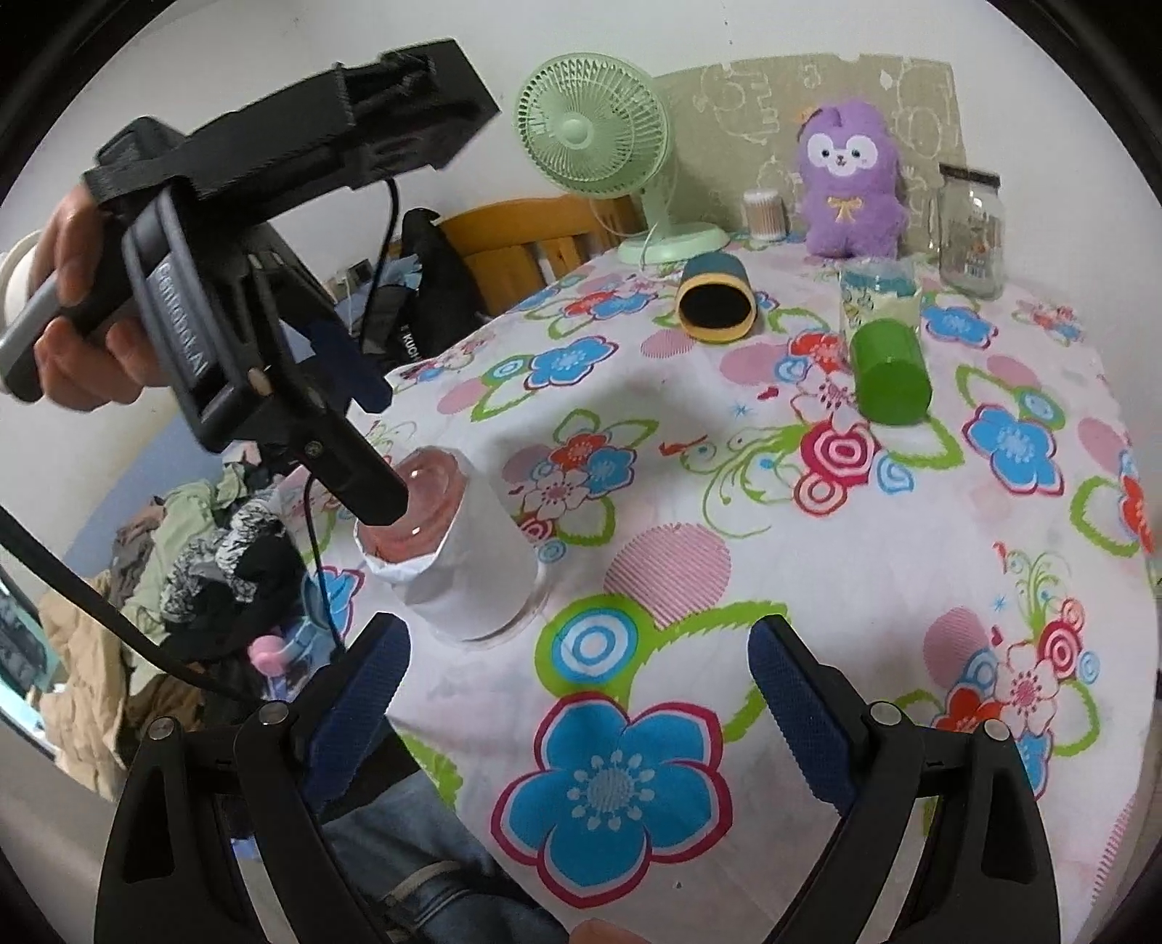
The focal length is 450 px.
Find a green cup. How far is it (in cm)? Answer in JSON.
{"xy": [890, 375], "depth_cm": 20.0}
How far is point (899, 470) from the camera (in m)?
0.199
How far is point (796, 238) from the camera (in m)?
0.517
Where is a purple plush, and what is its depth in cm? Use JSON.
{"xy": [850, 182], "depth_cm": 34.7}
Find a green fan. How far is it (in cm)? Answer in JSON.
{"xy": [596, 139], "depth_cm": 41.6}
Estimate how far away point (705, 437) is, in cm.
26.8
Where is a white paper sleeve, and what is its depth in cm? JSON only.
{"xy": [473, 560], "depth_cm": 18.2}
